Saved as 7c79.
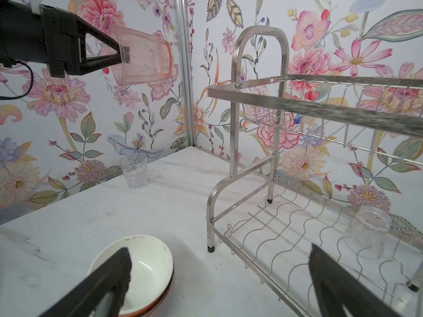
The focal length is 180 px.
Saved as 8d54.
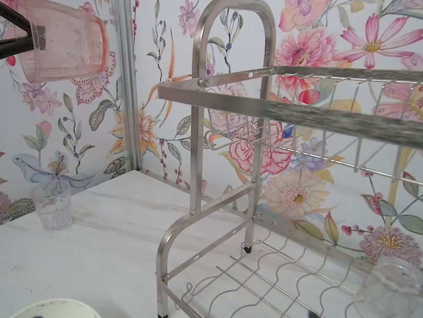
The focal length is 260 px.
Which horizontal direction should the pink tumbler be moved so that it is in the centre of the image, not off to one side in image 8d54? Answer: right
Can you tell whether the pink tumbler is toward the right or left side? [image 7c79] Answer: left
